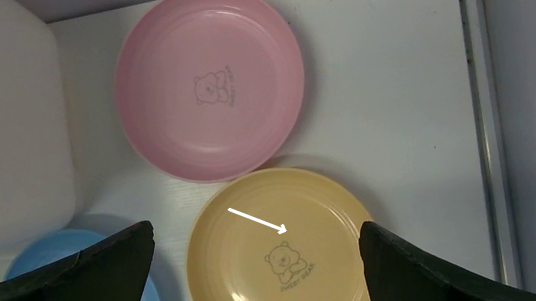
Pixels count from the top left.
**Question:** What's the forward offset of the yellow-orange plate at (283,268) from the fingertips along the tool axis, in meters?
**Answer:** about 0.090 m

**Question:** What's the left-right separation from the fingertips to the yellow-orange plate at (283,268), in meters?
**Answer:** right by 0.021 m

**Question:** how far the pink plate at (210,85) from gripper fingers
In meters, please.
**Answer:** about 0.268 m

